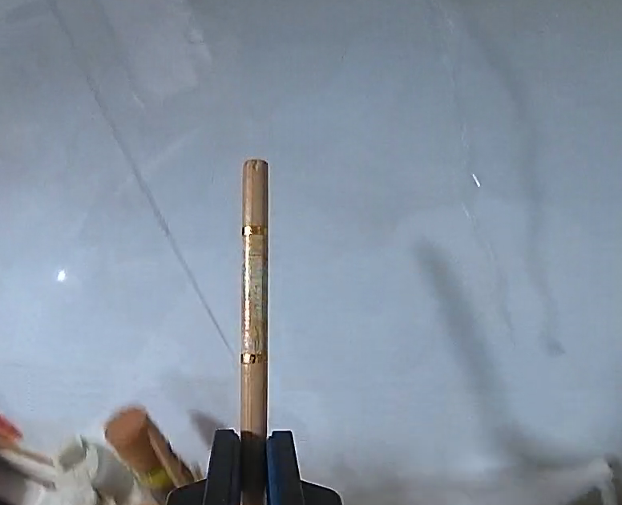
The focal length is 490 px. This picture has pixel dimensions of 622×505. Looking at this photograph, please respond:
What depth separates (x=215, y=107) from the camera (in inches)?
7.32

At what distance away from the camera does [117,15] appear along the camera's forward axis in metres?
0.171

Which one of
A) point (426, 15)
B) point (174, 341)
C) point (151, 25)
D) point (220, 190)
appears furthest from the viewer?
point (174, 341)

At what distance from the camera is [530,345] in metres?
0.202

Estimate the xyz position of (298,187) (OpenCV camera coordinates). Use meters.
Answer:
(-0.005, -0.026, 0.196)

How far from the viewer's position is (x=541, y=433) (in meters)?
0.226

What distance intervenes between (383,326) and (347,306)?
0.019m

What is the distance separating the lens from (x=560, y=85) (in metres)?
0.142

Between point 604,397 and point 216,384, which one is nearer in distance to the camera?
point 604,397

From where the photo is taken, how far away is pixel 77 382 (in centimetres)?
35.4

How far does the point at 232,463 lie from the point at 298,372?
161 mm

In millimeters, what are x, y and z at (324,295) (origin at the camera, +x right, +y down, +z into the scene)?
(6, 19, 223)

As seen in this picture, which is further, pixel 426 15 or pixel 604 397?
pixel 604 397

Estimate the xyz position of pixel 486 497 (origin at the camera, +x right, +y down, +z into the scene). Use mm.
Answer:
(107, 138, 250)

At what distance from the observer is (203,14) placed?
0.164m

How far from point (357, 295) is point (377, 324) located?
1.8 centimetres

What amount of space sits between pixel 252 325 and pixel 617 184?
137mm

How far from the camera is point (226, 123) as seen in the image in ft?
0.617

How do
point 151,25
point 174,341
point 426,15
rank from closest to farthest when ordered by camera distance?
point 426,15 → point 151,25 → point 174,341

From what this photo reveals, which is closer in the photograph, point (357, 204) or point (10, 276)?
point (357, 204)

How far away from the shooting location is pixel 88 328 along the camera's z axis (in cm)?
30.0

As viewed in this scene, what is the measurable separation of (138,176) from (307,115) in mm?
88

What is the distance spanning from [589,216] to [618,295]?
39 millimetres
